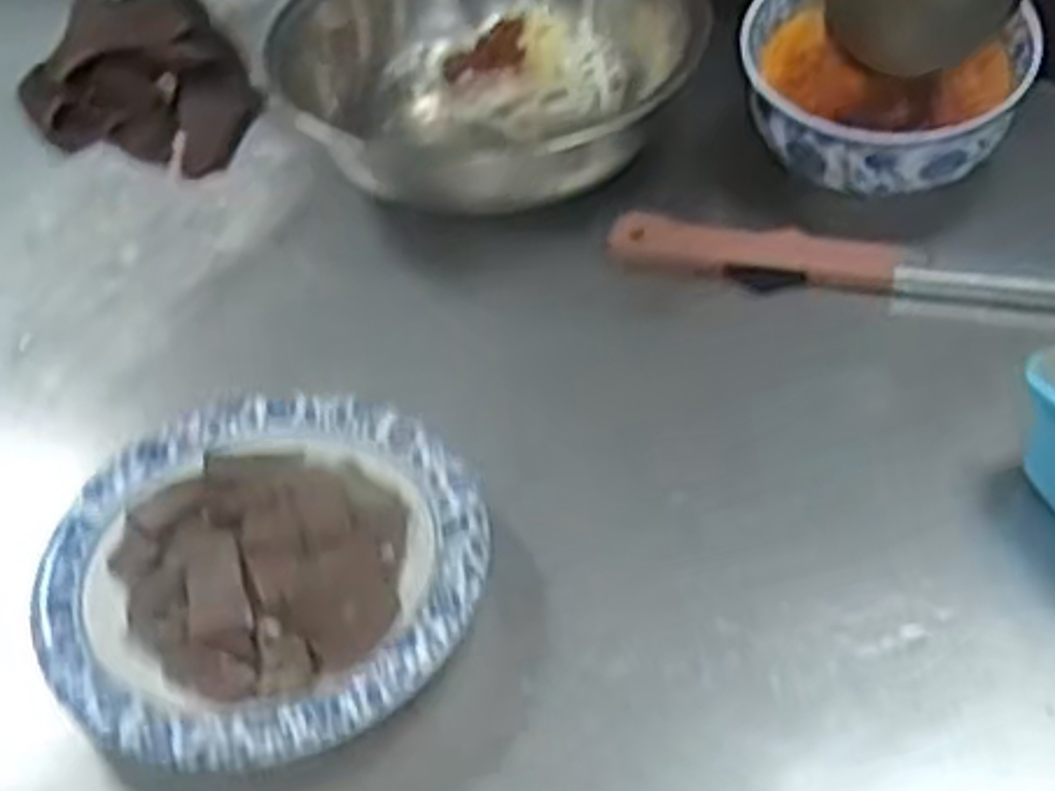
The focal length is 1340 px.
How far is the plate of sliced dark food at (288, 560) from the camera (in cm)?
64.9
